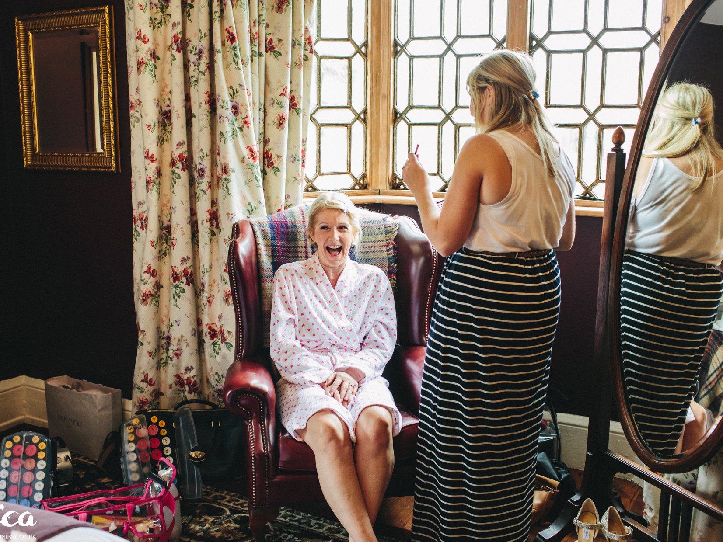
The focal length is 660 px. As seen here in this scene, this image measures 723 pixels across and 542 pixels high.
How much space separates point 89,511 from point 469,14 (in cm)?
244

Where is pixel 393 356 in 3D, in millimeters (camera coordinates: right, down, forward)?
(118, 319, 2449)

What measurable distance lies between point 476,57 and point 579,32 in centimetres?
43

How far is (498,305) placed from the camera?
1805 mm

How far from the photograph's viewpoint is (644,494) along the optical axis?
201 centimetres

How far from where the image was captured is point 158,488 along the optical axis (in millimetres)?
2090

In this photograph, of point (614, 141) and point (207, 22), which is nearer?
point (614, 141)

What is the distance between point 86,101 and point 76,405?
133 cm

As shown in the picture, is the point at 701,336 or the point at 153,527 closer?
the point at 701,336

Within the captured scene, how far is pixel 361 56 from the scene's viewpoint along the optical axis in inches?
120

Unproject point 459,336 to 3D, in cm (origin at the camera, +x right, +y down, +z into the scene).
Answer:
(28, 18, 186)

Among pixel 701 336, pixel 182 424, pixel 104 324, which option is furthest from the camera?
pixel 104 324

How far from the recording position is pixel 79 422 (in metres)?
2.82

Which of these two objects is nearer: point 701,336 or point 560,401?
point 701,336

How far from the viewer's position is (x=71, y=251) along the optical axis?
3.04m

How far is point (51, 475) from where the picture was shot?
219 cm

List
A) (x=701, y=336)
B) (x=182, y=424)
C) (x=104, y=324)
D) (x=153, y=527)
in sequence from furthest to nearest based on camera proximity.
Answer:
(x=104, y=324), (x=182, y=424), (x=153, y=527), (x=701, y=336)

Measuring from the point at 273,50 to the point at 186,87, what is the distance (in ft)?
1.25

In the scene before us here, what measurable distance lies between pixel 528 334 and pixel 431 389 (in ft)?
1.09

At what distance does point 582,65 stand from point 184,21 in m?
1.62

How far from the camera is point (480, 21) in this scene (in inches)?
113

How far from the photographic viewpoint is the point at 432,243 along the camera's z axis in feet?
6.19

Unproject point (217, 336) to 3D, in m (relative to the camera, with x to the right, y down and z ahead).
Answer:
(-0.60, 0.27, 2.72)
